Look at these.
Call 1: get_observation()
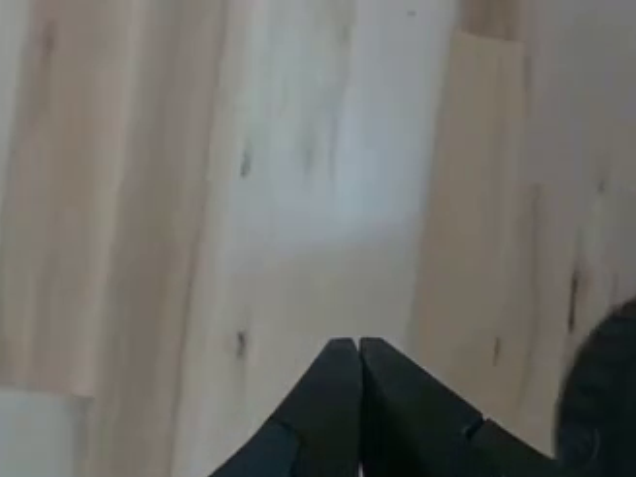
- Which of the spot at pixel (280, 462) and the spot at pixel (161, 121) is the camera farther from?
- The spot at pixel (161, 121).
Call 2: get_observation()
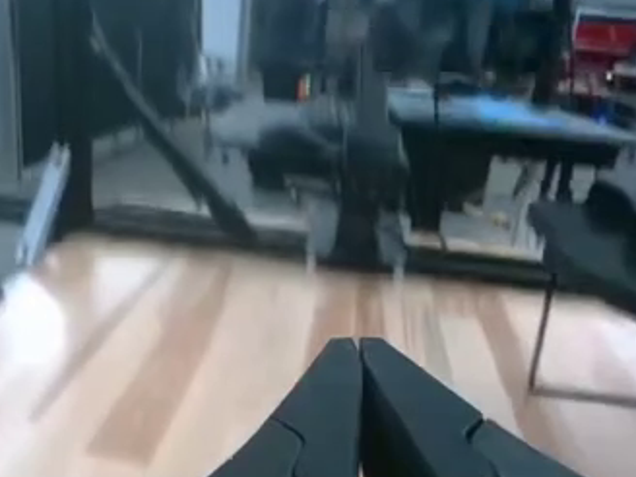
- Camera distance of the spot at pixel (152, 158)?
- 0.872 metres.
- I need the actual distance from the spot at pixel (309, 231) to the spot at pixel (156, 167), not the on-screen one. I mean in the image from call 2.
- 0.251 metres.
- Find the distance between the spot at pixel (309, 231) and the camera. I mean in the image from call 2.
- 0.823 metres.
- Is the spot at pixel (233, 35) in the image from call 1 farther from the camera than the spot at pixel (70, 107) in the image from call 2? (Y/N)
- N.
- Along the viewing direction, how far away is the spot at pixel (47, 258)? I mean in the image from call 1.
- 0.252 metres.
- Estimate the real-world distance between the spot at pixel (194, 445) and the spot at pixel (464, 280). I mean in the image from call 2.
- 0.464 metres.
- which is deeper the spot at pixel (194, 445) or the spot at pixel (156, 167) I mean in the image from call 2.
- The spot at pixel (156, 167).
